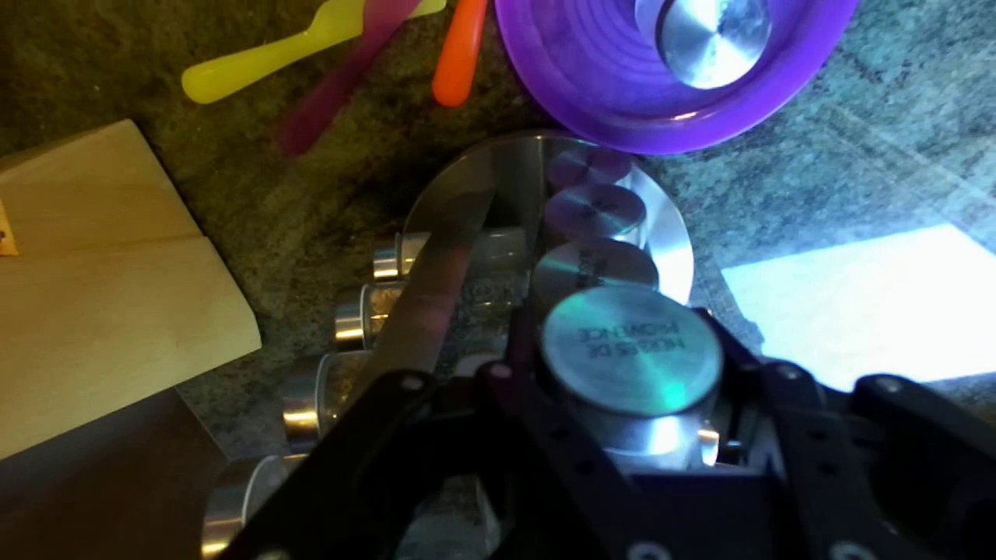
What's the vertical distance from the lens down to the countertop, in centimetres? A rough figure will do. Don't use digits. thirty-five centimetres
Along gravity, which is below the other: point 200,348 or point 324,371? point 200,348
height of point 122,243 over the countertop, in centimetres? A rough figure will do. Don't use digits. seven centimetres
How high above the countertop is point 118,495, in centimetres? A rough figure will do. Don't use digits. nine centimetres
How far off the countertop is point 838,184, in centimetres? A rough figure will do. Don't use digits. zero centimetres
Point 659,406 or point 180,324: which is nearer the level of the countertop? point 180,324
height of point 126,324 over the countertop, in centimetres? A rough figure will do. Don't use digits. eleven centimetres
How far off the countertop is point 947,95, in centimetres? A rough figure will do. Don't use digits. zero centimetres
